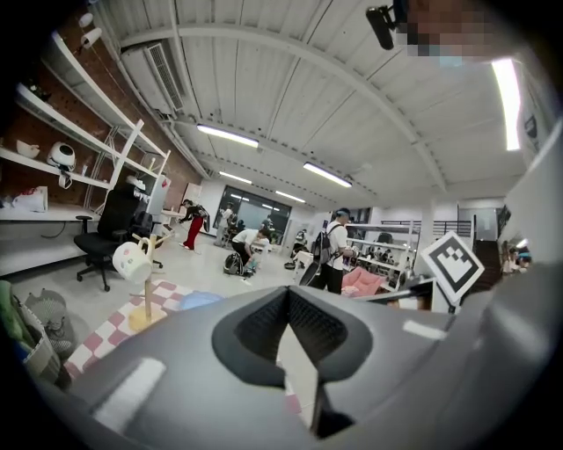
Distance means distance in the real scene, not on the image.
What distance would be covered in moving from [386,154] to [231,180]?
4.894m

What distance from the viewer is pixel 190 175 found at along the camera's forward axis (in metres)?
4.188

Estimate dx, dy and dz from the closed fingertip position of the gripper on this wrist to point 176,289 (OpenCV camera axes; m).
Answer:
(-0.573, 0.296, 0.432)

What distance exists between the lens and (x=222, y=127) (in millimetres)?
2203

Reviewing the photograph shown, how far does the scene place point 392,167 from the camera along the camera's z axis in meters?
2.054

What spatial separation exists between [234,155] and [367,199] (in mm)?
4294

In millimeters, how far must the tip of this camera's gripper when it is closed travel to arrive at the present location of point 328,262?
1812

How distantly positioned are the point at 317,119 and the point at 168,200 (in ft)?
14.446

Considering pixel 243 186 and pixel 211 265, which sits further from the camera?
pixel 243 186

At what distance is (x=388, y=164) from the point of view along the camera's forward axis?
2.052 meters

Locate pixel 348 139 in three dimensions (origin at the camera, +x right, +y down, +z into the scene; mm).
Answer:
(1090, -1418, 1877)

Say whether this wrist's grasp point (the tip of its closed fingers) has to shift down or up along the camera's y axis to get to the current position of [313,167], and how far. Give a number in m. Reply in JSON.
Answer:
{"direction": "up", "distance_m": 1.172}

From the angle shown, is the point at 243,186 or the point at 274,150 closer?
the point at 274,150

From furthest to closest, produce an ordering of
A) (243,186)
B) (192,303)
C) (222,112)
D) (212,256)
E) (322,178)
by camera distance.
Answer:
(243,186) > (322,178) > (212,256) > (222,112) > (192,303)

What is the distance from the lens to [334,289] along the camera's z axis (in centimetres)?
168.6

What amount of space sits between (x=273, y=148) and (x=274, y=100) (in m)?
1.030

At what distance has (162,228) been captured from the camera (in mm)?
2576

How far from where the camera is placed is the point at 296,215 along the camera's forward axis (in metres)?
5.371

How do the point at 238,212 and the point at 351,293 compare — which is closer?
the point at 351,293

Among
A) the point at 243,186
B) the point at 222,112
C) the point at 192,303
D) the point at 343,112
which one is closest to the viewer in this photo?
the point at 192,303

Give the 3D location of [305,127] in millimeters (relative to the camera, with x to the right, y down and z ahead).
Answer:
(366, -1618, 1916)

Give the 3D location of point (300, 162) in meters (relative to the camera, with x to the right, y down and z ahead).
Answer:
(0.361, -1.336, 2.716)

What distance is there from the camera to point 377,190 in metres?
3.116

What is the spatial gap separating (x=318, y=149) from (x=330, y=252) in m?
1.998

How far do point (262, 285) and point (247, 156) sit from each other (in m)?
3.291

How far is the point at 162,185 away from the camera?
209.9 centimetres

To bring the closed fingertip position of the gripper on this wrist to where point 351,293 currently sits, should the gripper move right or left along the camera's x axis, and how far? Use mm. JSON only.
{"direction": "right", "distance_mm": 977}
